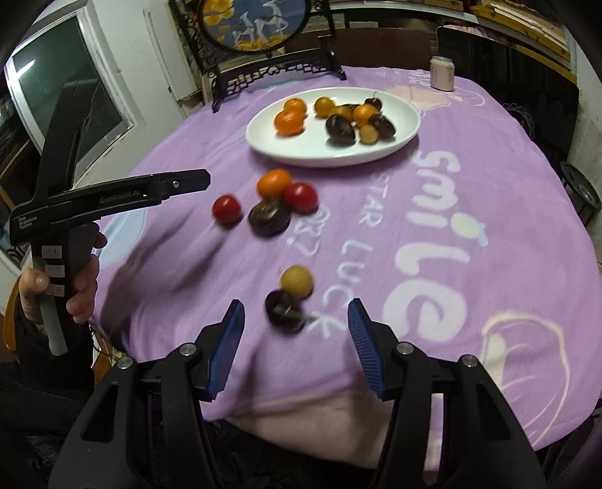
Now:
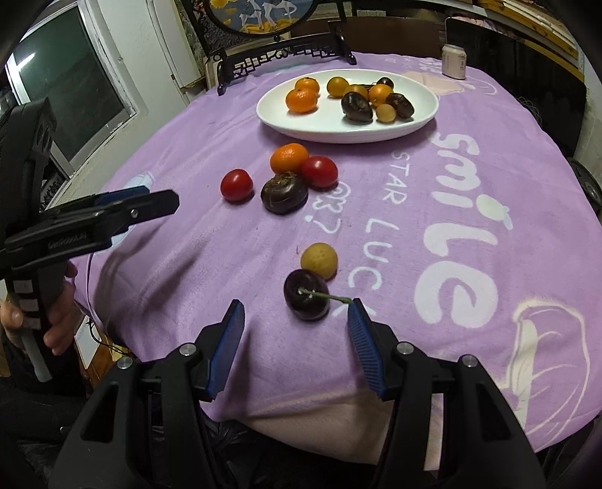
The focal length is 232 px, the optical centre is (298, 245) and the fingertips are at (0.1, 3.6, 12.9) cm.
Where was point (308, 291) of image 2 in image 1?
[283, 309]
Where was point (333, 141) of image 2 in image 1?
[316, 165]
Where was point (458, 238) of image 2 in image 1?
[430, 257]
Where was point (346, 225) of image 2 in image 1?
[324, 247]
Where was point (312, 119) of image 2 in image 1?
[297, 142]
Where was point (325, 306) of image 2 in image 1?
[300, 322]
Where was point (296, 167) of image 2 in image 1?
[279, 193]
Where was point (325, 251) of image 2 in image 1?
[301, 274]
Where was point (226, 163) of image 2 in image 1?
[218, 185]
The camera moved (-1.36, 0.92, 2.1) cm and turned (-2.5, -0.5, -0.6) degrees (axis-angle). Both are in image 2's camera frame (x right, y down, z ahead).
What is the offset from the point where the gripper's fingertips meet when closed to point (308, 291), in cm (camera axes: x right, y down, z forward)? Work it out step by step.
Match in image 1: (283, 309)
Lens distortion: small
Without the rotation = (283, 309) rotated by (2.5, 0.5, 0.6) degrees = (285, 298)
Disparity in x = 285 - 308 = -23 px
Pixels from centre = 285 - 298 = -13 px
Depth = (focal length * move right - pixels from centre * move ahead) / disparity = (232 * (-1.36) - (-13) * 2.1) / (-23) = (-315.52 - (-27.3)) / (-23) = -288.22 / (-23) = 12.5 cm
Right of the camera = (x - centre x) * depth / focal length = (308 - 298) * 12.5 / 232 = 0.5 cm
Down from the camera = (y - centre y) * depth / focal length = (291 - 245) * 12.5 / 232 = 2.5 cm
Offset = (right, down, depth) - fingertips = (0.5, 2.5, 12.5) - (0.1, 3.6, 12.9) = (0.4, -1.1, -0.4) cm
Between the fingers? maybe
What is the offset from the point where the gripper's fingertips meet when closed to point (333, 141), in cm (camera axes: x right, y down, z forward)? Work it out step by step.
Match in image 1: (316, 165)
Lens distortion: too large to triangulate
Depth by eye: about 22.2 cm
Right of the camera: about 3.7 cm
Down from the camera: about -10.9 cm
Offset = (right, down, depth) - fingertips = (3.7, -10.9, 22.2) - (0.1, 3.6, 12.9) = (3.6, -14.5, 9.3) cm
Between the fingers? no
